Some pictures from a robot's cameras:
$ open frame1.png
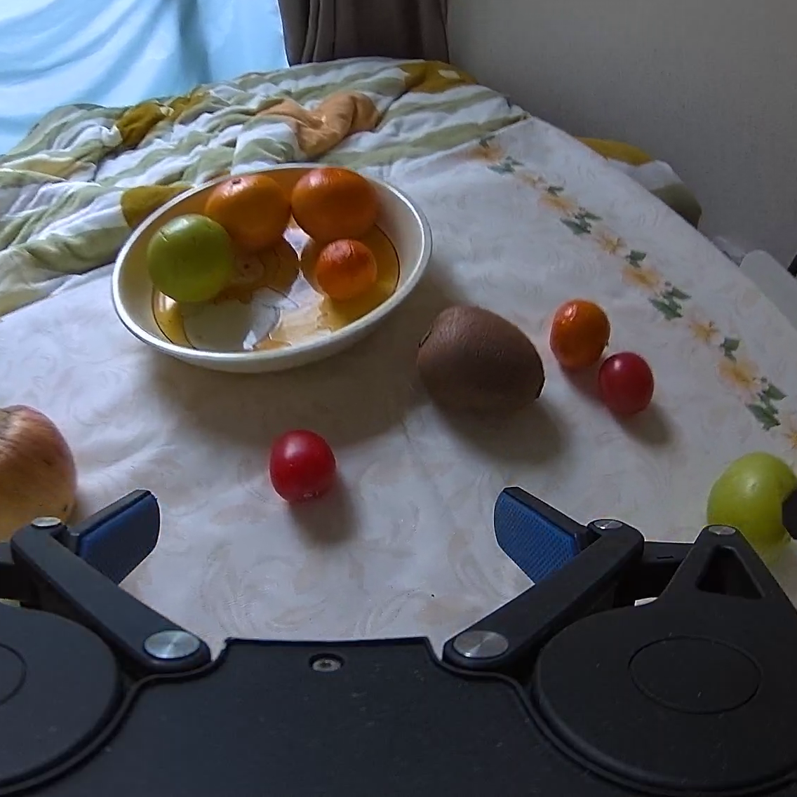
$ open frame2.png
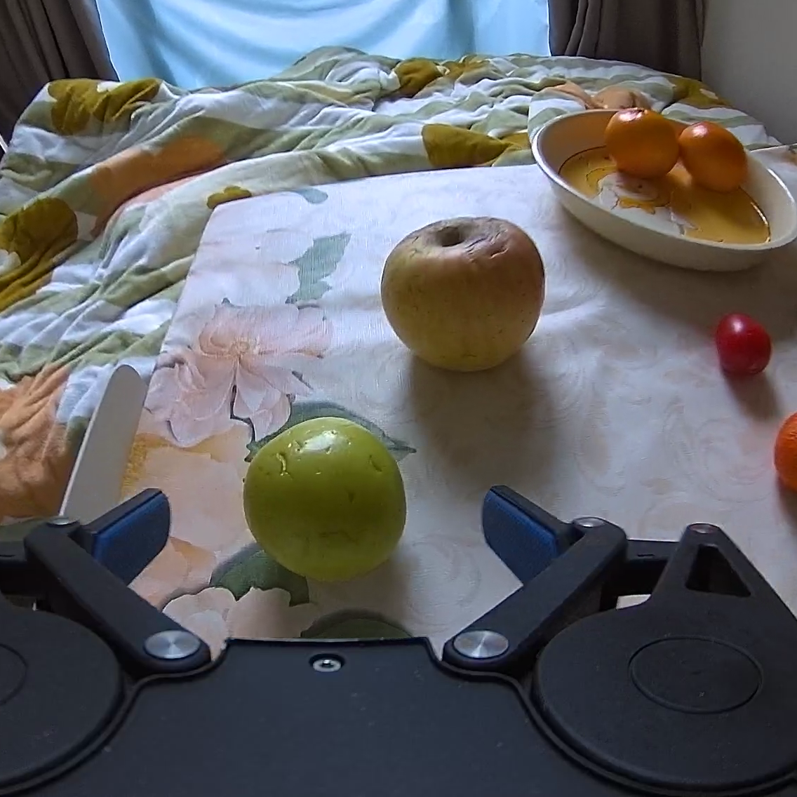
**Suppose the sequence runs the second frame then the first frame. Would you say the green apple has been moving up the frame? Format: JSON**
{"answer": "yes"}

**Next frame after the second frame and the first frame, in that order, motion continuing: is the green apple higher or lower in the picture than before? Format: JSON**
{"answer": "higher"}

